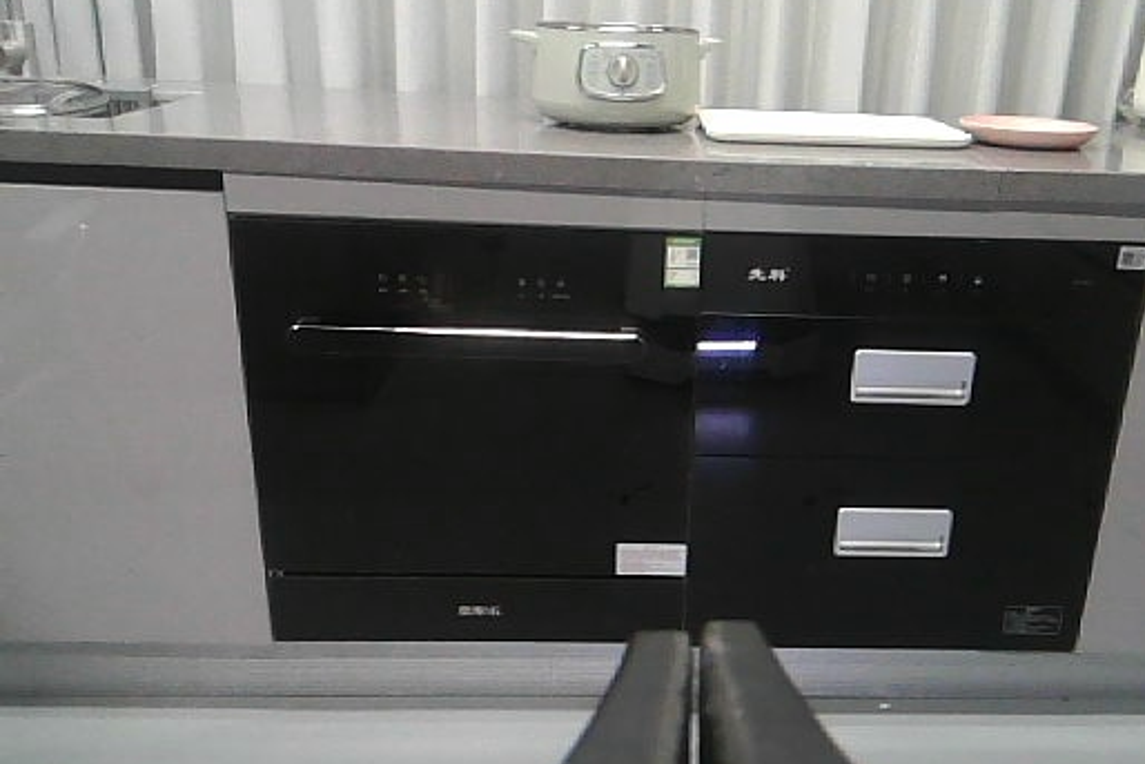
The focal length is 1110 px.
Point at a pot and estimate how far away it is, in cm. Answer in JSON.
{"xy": [618, 72], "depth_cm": 157.4}
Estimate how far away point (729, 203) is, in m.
1.392
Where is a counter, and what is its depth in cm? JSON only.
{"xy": [134, 148], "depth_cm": 130.9}
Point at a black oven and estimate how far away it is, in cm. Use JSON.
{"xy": [455, 451], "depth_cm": 146.9}
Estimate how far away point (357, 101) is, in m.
1.733
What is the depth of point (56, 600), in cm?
152.8
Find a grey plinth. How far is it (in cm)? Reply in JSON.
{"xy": [223, 671], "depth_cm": 159.1}
